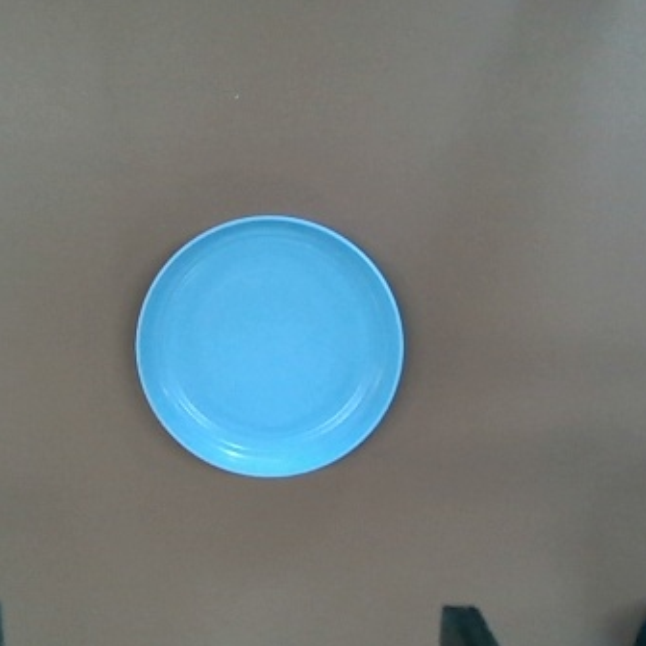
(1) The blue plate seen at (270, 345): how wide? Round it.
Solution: 8 inches
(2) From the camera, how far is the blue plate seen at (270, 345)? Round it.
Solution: 23 inches
